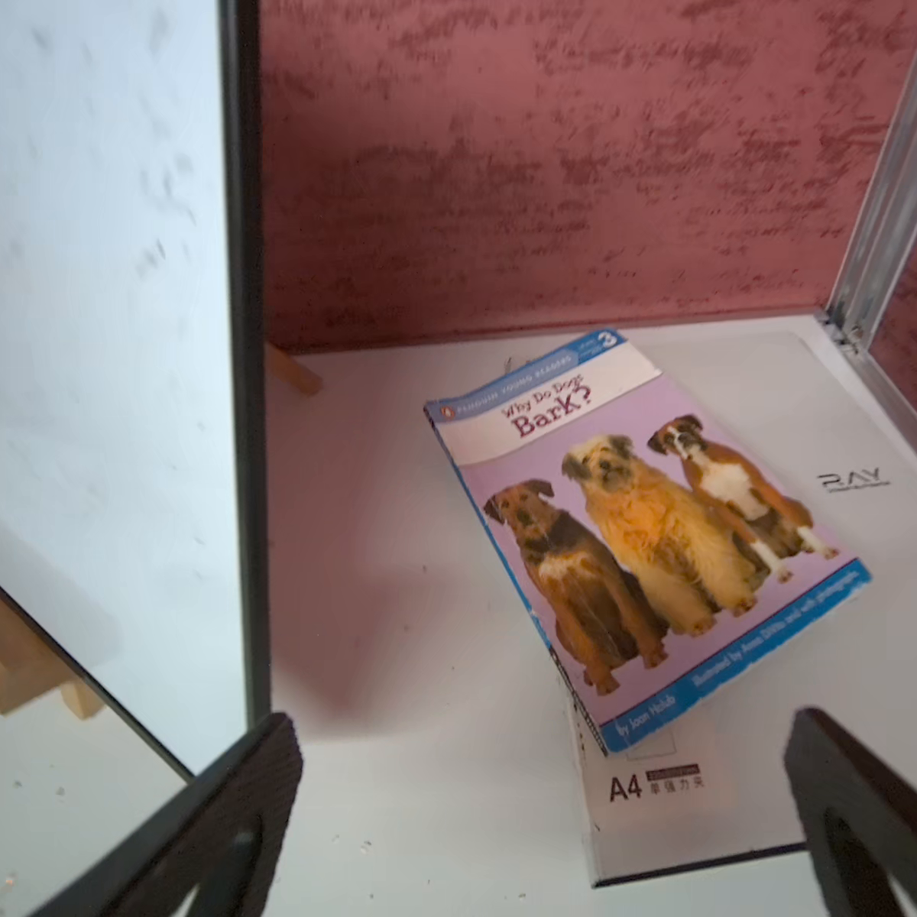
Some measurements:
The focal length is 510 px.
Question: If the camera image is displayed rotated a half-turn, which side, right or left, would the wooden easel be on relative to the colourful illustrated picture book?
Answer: Right.

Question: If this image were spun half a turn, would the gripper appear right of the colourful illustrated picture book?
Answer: Yes.

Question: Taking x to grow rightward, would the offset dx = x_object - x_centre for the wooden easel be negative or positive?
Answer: Negative.

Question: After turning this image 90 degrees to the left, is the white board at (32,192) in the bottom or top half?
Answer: Bottom.

